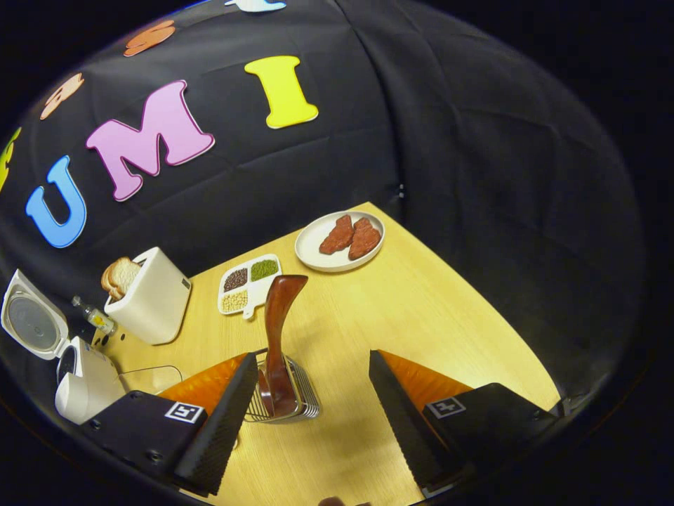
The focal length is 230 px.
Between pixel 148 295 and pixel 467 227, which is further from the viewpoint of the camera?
pixel 467 227

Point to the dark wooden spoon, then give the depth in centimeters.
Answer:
(279, 323), 18.9 centimeters

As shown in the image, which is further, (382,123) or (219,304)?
(382,123)

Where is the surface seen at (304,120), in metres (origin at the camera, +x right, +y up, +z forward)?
(-0.080, 0.433, 0.541)

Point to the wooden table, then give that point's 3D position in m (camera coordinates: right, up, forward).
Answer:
[421, 308], at (0.123, -0.089, 0.298)

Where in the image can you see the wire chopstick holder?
[303,404]

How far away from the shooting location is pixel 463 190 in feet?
1.998

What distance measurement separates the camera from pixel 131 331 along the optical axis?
0.308 metres

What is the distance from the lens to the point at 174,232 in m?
0.545

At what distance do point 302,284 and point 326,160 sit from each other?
567 millimetres

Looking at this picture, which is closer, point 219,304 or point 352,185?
point 219,304

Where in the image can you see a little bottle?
(95, 316)

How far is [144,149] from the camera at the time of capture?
1.232ft

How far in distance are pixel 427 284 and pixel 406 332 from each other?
95 millimetres

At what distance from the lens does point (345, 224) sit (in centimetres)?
49.7

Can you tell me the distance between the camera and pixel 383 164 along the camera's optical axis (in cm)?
72.4

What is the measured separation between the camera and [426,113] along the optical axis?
1.774 feet

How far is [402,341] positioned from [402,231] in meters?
0.258

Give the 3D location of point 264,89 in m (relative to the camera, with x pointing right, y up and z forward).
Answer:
(-0.179, 0.516, 0.440)

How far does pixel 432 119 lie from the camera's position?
541 millimetres

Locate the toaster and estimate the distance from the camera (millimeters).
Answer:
[151, 295], 334 millimeters

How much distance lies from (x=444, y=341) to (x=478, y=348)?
2.01 inches

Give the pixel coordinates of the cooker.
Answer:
(84, 379)
